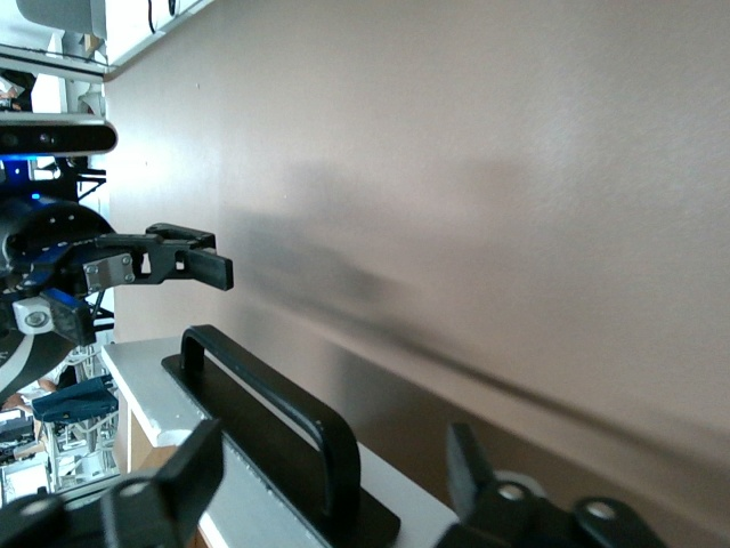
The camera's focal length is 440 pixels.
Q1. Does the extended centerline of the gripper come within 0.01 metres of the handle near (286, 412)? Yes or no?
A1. no

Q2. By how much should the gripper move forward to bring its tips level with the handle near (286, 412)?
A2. ~0.5 inches

